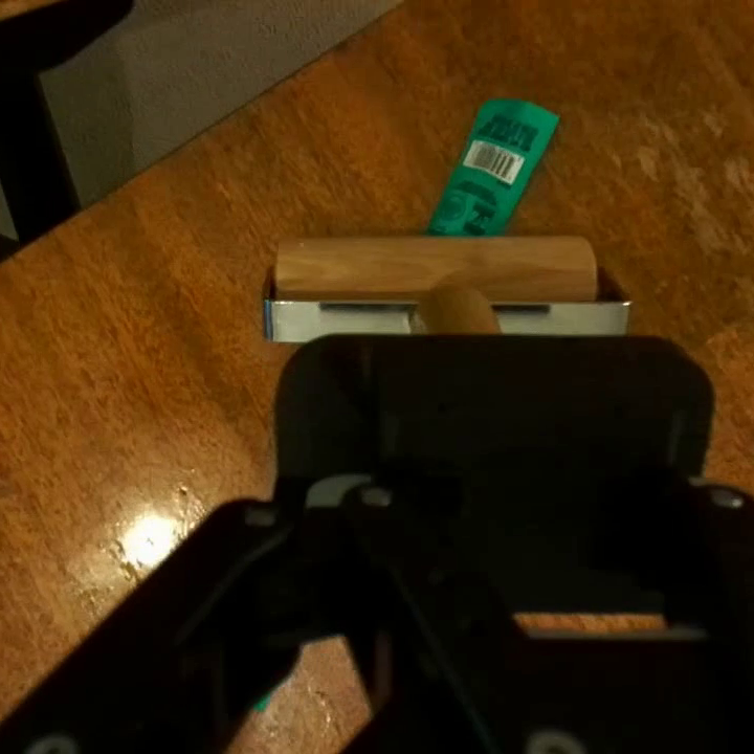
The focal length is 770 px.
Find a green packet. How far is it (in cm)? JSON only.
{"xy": [514, 124], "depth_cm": 29.0}
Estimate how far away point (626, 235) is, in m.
0.313
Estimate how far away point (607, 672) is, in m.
0.090
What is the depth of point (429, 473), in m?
0.140
